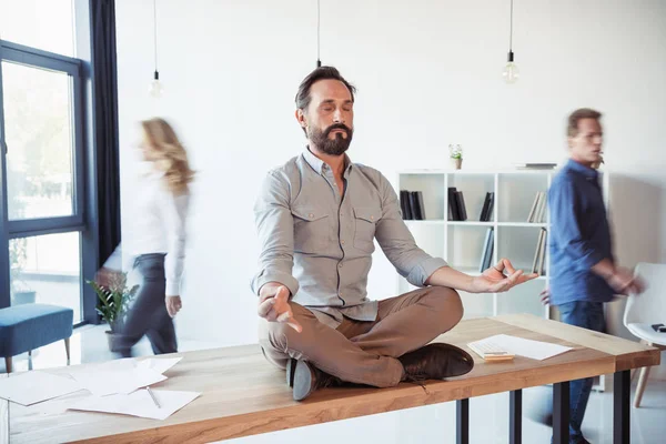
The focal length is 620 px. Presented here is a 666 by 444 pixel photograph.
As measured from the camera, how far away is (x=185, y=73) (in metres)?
5.37

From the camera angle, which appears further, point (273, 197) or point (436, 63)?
point (436, 63)

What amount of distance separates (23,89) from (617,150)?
4.73 meters

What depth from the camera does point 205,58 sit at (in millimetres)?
5305

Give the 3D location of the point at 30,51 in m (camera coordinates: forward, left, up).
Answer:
(5.24, 2.55, 1.44)

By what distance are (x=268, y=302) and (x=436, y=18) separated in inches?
144

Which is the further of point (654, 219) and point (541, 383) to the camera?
point (654, 219)

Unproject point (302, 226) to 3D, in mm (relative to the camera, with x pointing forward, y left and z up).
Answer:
(2051, 101, -16)

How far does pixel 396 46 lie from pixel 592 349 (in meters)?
3.26

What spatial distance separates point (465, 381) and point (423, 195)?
9.85ft

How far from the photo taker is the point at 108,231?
6.06 m

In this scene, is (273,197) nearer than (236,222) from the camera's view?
Yes

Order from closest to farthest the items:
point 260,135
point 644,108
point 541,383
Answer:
point 541,383 → point 644,108 → point 260,135

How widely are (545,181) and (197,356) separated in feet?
10.5

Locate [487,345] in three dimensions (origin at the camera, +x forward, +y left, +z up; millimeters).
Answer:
(2111, -526, -420)

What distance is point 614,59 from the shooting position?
4203mm

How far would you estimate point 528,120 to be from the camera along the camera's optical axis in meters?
4.46

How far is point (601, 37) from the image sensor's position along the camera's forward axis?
4.24 m

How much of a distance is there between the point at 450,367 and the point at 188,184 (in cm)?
180

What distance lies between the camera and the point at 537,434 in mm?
3133

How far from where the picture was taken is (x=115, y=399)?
166 cm

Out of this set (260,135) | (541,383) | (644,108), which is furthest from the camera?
(260,135)

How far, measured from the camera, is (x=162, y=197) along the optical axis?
3.04 metres
